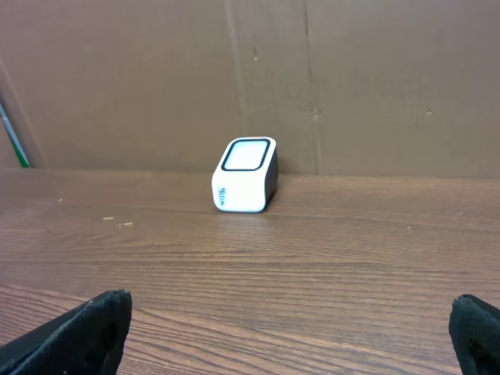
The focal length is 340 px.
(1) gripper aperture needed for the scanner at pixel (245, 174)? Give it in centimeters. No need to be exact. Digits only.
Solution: 11
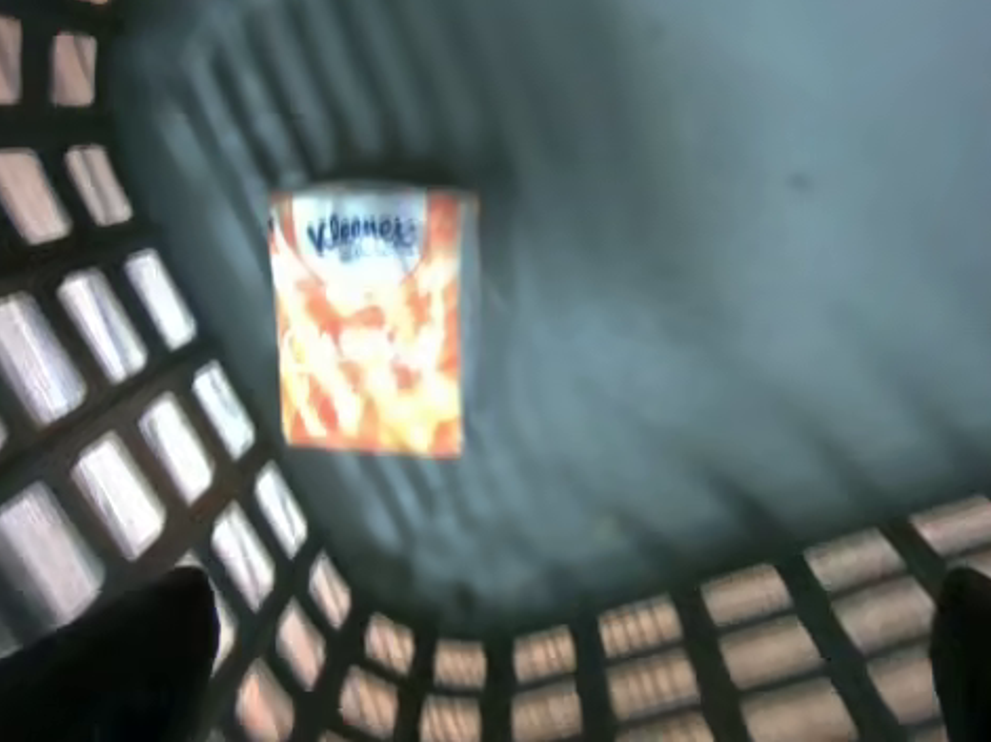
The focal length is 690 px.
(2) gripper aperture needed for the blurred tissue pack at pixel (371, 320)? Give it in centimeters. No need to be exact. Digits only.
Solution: 5
